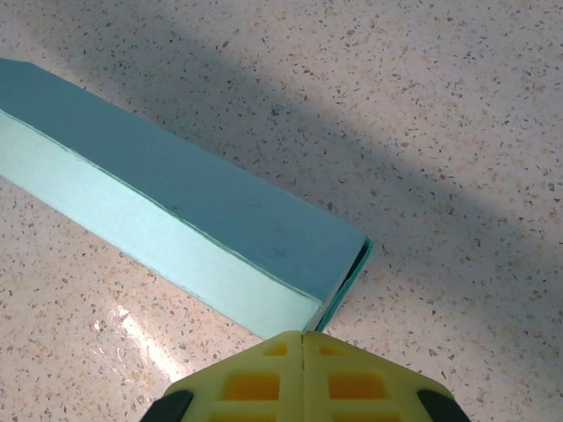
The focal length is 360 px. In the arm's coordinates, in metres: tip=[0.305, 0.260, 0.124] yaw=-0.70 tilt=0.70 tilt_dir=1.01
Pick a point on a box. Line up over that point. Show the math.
Box: at (266, 258)
Where the gripper would land: (326, 325)
Gap right in the picture ≈ -0.010 m
Gap up in the picture ≈ 0.024 m
Picture right, in the arm's axes = (cos(yaw), sin(yaw)) = (cos(-0.70), sin(-0.70)) = (0.765, -0.644)
Picture up, in the arm's axes = (-sin(yaw), cos(yaw)) = (0.644, 0.765)
Move = gap right · picture right + gap up · picture up = -0.010 · (0.765, -0.644) + 0.024 · (0.644, 0.765) = (0.008, 0.025) m
New position = tip + move = (0.305, 0.260) + (0.008, 0.025) = (0.313, 0.285) m
Distance to move = √(0.008² + 0.025²) = 0.026 m
Already lined up (within 0.02 m)? 0.026 ≥ 0.02, so no
